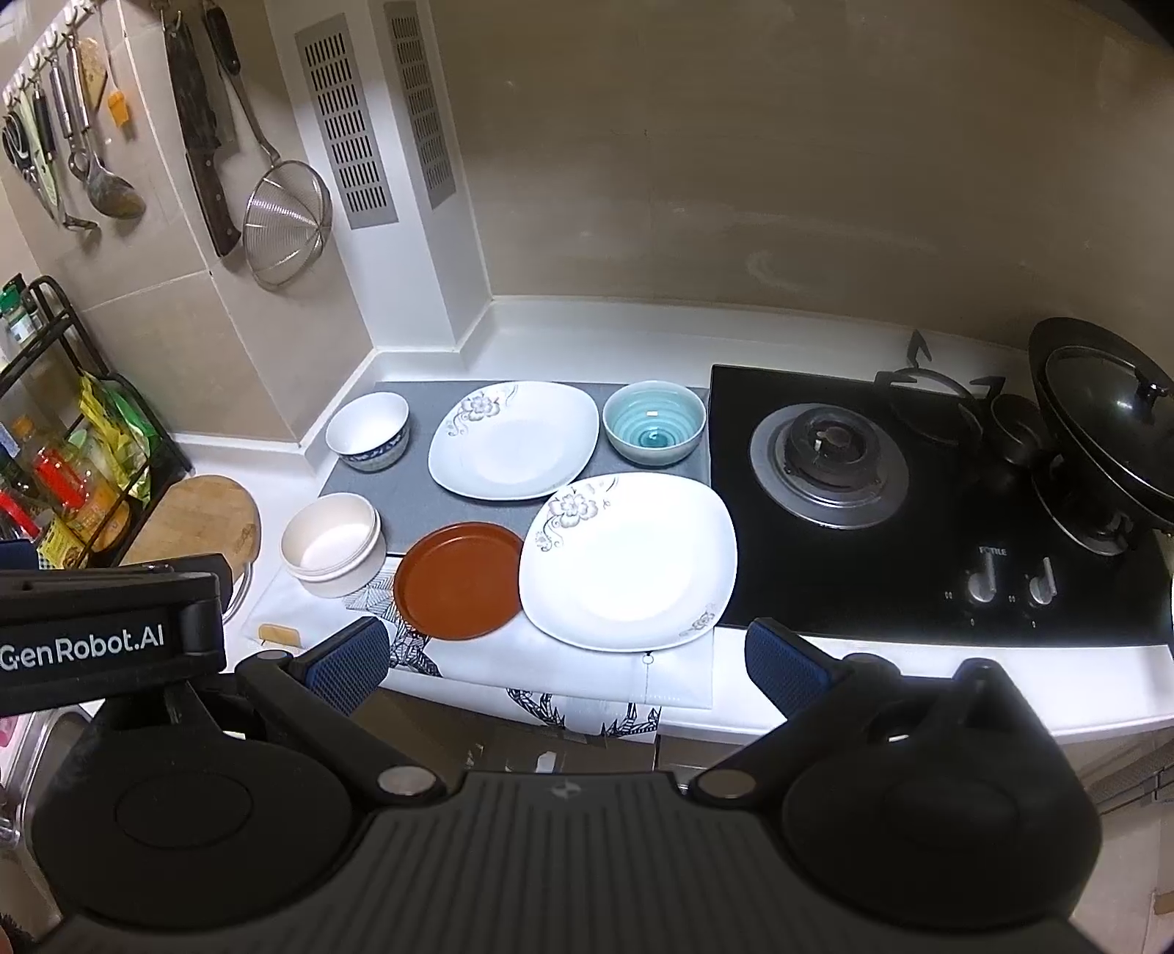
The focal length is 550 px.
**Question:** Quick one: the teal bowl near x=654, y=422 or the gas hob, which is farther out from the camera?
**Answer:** the teal bowl

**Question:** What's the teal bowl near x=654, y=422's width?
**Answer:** 4.8 inches

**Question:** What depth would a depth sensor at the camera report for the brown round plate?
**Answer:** 22.5 inches

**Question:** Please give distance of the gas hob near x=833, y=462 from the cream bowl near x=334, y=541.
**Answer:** 23.4 inches

